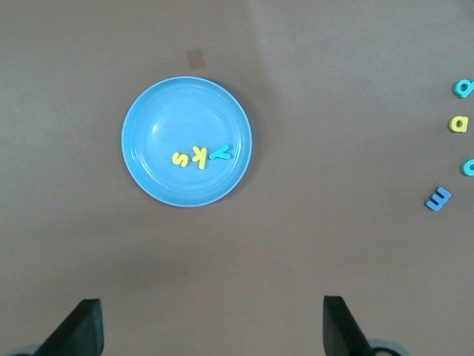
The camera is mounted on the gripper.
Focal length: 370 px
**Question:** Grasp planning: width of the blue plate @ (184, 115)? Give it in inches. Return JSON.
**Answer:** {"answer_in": 7.8}

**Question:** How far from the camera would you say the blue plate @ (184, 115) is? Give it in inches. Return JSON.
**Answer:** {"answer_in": 22.9}

